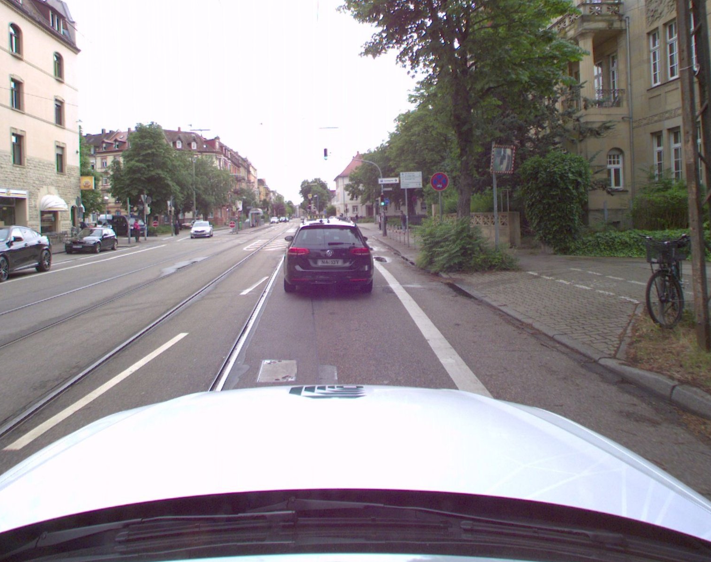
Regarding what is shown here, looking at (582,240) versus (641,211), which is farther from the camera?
(641,211)

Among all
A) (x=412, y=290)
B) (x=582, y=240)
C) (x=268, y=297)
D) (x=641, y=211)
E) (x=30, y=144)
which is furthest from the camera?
(x=30, y=144)

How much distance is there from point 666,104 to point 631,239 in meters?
7.51

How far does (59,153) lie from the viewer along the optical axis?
31256 millimetres

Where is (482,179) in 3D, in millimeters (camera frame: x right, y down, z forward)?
(4630, -3753, 16878)

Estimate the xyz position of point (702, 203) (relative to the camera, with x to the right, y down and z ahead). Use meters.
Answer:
(3.37, -0.77, 4.66)

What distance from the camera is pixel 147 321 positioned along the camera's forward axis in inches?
267

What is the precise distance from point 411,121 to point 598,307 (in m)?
33.7

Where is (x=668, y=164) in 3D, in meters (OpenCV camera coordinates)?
(11.93, -4.51, 18.04)

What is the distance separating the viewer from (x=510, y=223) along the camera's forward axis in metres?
17.9

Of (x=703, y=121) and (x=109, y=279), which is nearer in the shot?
(x=703, y=121)

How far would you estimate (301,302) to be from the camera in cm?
818

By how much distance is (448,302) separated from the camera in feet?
28.0

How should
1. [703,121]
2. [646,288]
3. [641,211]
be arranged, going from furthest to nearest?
[641,211]
[646,288]
[703,121]

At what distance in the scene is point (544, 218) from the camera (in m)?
14.9

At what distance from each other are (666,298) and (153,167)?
53482mm

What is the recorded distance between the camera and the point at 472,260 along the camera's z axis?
12.3m

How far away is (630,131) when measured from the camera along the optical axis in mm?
19545

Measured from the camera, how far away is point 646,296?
578cm

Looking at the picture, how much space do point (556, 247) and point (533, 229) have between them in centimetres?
98

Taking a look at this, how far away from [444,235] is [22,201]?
2795cm

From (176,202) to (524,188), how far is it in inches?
1992

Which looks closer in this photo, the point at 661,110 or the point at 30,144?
the point at 661,110
